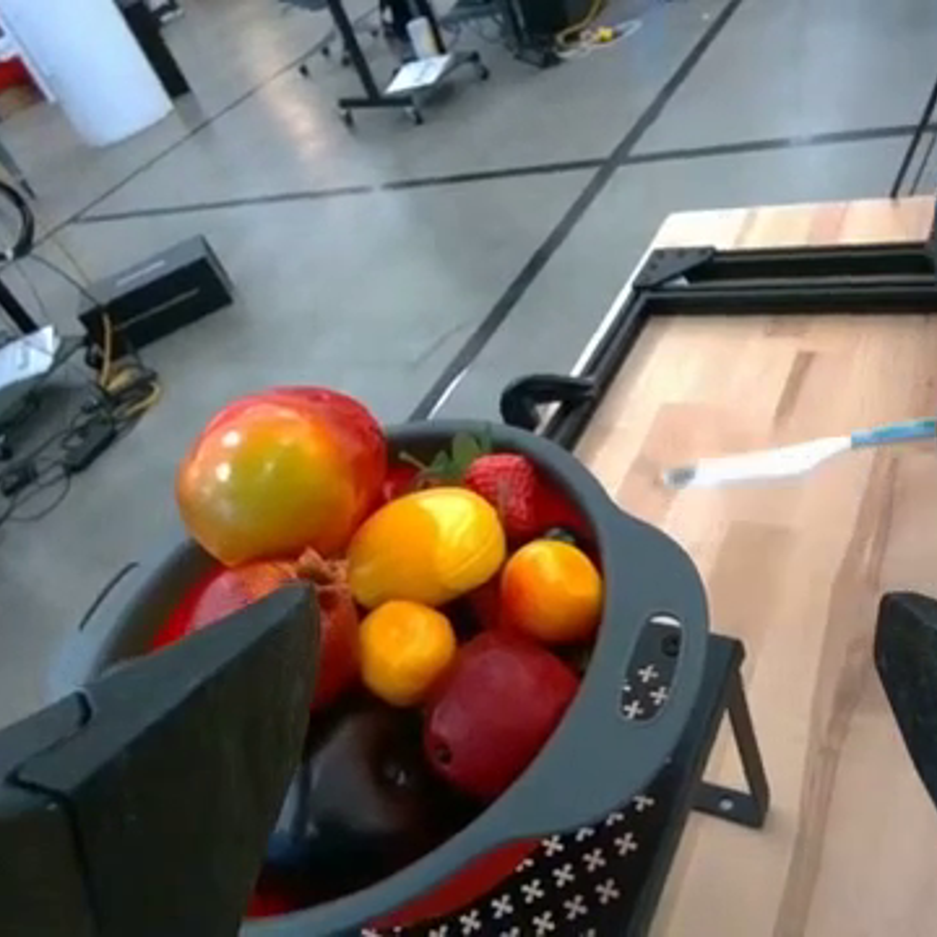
Input: Going by the image alone, is the fruit @ x=389, y=612 on the right or the left of the grey bowl @ x=594, y=688?
Output: Left.
Input: In this image, which way should the gripper move vertically to get farther from the grey bowl @ x=594, y=688? Answer up or down.
Output: Up.
